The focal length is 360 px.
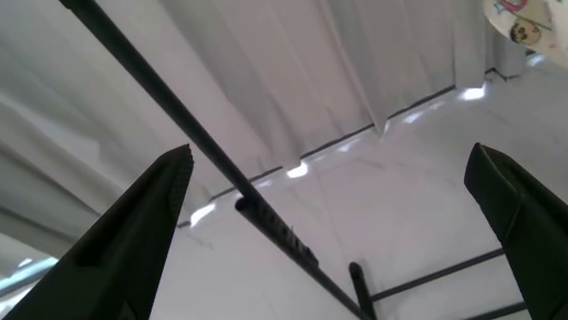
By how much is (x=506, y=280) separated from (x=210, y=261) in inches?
40.96

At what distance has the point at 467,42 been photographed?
1.29 meters

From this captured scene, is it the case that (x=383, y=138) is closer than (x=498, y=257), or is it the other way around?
(x=498, y=257)

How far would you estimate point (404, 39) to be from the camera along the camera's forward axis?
4.189 ft

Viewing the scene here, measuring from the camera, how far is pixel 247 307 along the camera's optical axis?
126.7 cm

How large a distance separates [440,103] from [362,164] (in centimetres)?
40.9

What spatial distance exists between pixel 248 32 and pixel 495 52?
0.93 meters

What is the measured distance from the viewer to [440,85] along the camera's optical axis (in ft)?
4.75

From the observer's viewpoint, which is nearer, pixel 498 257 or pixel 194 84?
pixel 498 257

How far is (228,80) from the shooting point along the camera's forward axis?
1.24 meters

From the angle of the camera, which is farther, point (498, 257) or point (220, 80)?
point (220, 80)

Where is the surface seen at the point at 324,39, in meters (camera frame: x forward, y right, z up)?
(1.215, 0.141, 0.409)

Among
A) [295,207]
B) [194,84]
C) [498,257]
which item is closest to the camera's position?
[498,257]

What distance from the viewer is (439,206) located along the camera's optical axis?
1186 millimetres

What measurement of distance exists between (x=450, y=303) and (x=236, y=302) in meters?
0.72

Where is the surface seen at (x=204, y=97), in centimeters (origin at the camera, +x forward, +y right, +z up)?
(126.9, -27.5, 21.6)

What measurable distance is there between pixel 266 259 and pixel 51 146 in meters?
0.85

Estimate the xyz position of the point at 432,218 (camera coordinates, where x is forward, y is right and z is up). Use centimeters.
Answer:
(117.2, 49.7, -19.6)

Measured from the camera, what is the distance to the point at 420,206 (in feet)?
3.99

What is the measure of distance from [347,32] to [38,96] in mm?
978

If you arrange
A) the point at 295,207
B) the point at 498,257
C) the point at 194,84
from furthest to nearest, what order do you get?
the point at 295,207 > the point at 194,84 > the point at 498,257

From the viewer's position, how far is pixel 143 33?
42.03 inches

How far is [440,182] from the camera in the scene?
1.24m
